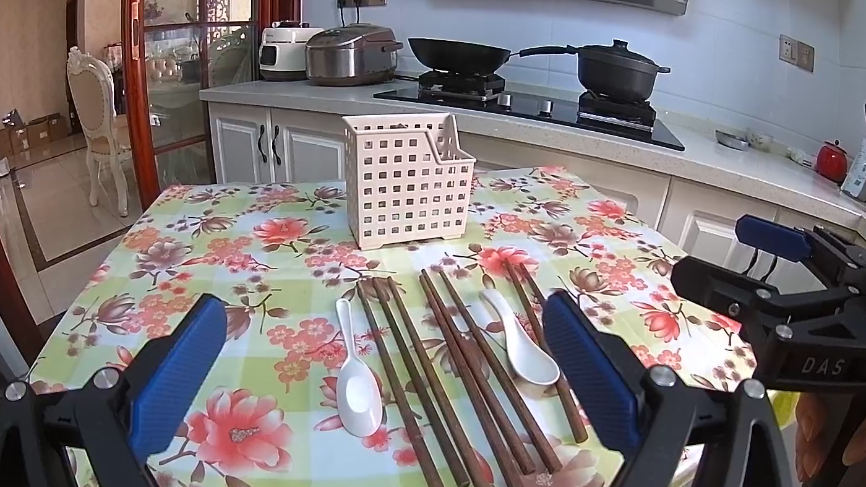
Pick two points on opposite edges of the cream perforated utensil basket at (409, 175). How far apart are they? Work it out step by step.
Real span: about 16.3 cm
Edges: (408, 114), (413, 239)
Span in the image = sqrt((413 - 408)^2 + (239 - 114)^2) = 125 px
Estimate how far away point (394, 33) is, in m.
1.354
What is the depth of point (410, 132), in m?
0.418
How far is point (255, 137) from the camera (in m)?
1.254
